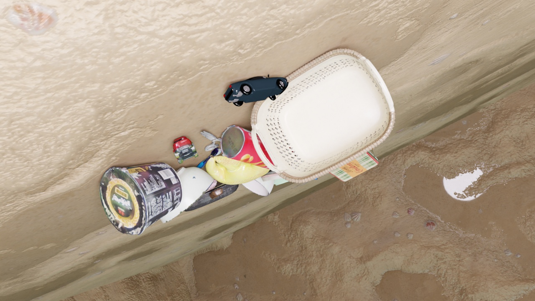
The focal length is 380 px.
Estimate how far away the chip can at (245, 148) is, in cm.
86.2
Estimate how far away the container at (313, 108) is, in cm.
70.5
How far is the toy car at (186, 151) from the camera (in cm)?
75.1
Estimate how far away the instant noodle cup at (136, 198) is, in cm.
76.1
